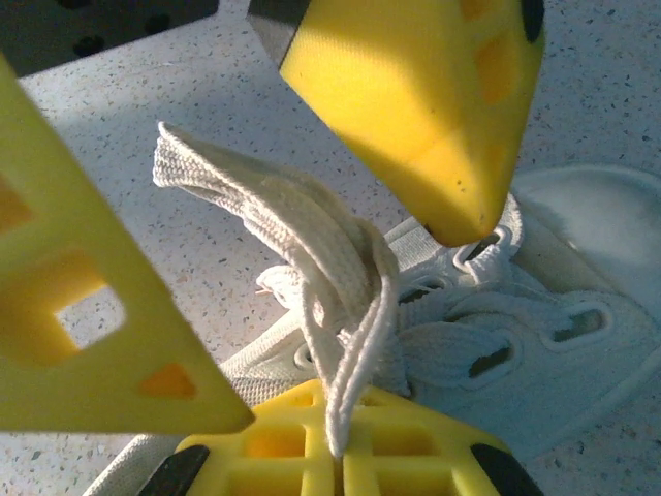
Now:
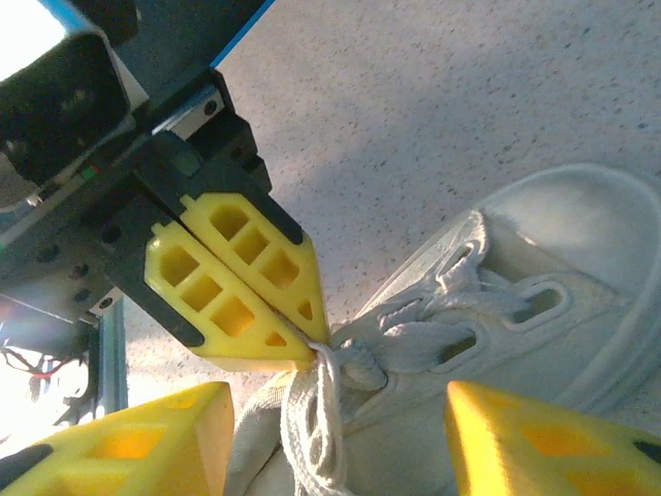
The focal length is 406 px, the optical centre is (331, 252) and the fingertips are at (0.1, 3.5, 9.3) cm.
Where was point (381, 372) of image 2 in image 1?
[406, 379]
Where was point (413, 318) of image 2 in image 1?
[443, 316]
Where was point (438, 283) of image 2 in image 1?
[460, 271]
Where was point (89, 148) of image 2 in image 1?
out of view
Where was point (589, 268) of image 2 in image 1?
[636, 294]
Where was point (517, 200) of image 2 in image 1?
[563, 194]
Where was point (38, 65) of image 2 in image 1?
out of view
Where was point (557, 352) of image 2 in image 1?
[584, 380]
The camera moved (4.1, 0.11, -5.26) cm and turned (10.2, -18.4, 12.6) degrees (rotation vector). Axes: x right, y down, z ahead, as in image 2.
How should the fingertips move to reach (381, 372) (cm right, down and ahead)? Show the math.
Same point in image 1: (406, 379)
Lens distortion: small
Without the rotation = (406, 379) rotated by (-10.2, 18.4, -12.6) degrees = (610, 448)
Parallax in x = 610 - 381 = 229 px
Pixels from centre = 610 - 331 = 279 px
Depth = (focal length * move right - pixels from centre * move ahead) / parallax = (406 * 4.1 - 279 * (-5.26)) / 229 = (1664.6 - (-1467.54)) / 229 = 3132.14 / 229 = 13.7 cm
Right of the camera = (x - centre x) * depth / focal length = (381 - 331) * 13.7 / 406 = 1.7 cm
Down from the camera = (y - centre y) * depth / focal length = (372 - 252) * 13.7 / 406 = 4.0 cm
From the fingertips = (right, down, depth) - fingertips = (1.7, 4.0, 13.7) - (0.1, 3.5, 9.3) = (1.6, 0.5, 4.4) cm
Between the fingers? no
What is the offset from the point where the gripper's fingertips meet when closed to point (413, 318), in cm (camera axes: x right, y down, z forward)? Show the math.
Same point in image 1: (443, 316)
Lens distortion: small
Without the rotation = (443, 316) rotated by (-10.2, 18.4, -12.6) degrees = (635, 362)
Parallax in x = 635 - 413 = 222 px
Pixels from centre = 635 - 331 = 304 px
Depth = (focal length * move right - pixels from centre * move ahead) / parallax = (406 * 4.1 - 304 * (-5.26)) / 222 = (1664.6 - (-1599.04)) / 222 = 3263.64 / 222 = 14.7 cm
Right of the camera = (x - centre x) * depth / focal length = (413 - 331) * 14.7 / 406 = 3.0 cm
Down from the camera = (y - centre y) * depth / focal length = (318 - 252) * 14.7 / 406 = 2.4 cm
From the fingertips = (right, down, depth) - fingertips = (3.0, 2.4, 14.7) - (0.1, 3.5, 9.3) = (2.9, -1.1, 5.4) cm
Between the fingers? no
